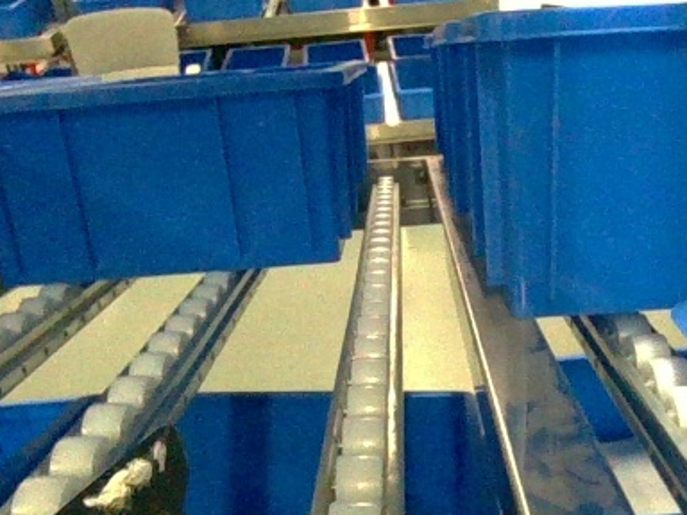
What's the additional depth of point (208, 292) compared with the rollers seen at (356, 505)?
330 mm
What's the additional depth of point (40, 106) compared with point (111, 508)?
549 mm
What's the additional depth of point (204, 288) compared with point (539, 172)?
256 mm
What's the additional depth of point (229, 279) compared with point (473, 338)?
277 mm
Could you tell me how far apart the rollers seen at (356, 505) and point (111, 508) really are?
245 mm
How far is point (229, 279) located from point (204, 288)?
39 mm
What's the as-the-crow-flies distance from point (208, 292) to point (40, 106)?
205 mm
